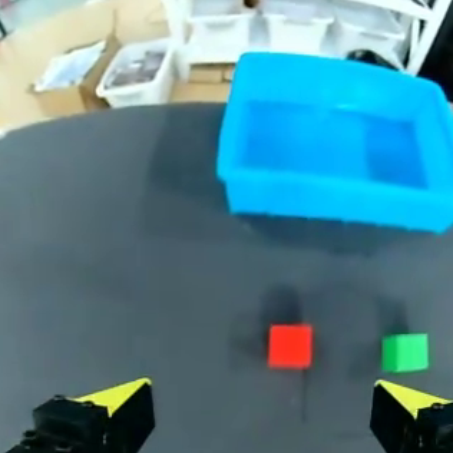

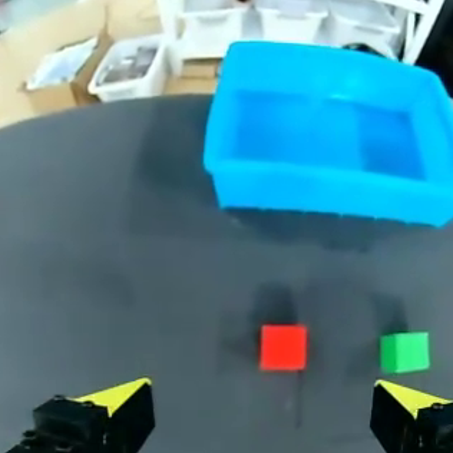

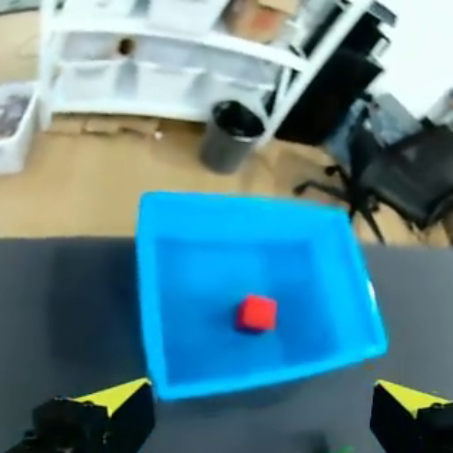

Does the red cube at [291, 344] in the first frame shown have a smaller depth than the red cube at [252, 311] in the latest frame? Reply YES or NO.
YES

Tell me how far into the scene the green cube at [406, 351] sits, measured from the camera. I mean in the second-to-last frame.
about 0.207m

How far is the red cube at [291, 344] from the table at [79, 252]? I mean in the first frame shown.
about 0.222m

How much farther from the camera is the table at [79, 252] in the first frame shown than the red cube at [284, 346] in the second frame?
0.058m

